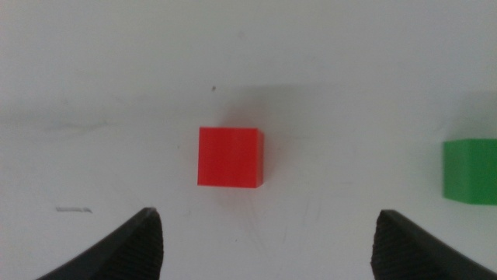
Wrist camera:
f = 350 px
Q: If a flashlight at the small matte bright-green cube @ 470,154 were aimed straight at the red cube @ 230,145, which way across the photo would its beam point, left or right?
A: left
Q: If the small matte bright-green cube @ 470,154 were pushed farther away from the gripper in the camera view, which side of the gripper would it end up on, left or right?
A: right
